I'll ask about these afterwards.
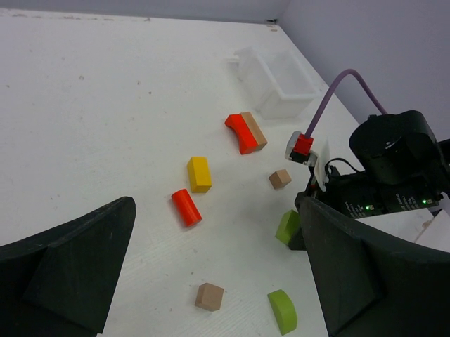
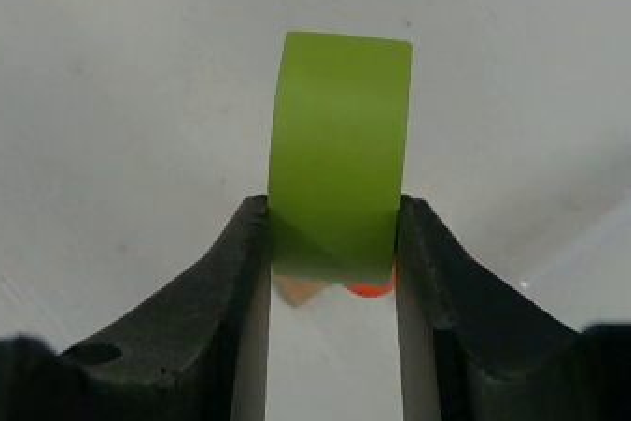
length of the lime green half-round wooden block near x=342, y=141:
0.05 m.
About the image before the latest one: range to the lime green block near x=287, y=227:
0.44 m.
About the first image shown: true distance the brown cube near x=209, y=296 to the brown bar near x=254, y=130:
0.31 m.
